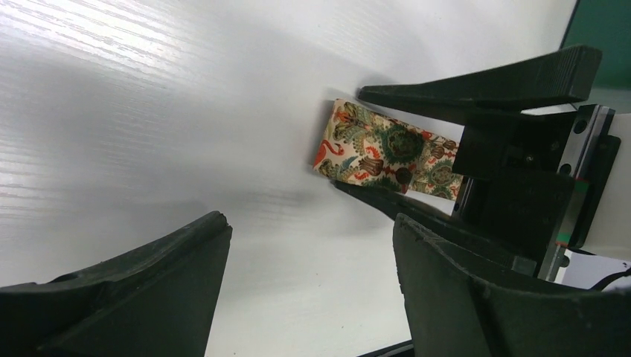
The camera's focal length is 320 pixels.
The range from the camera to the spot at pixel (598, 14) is 355 mm.
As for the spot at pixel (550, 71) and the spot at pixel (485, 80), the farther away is the spot at pixel (485, 80).
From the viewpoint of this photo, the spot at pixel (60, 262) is 141 mm away.
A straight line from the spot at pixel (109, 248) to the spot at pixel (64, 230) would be 20 mm long.
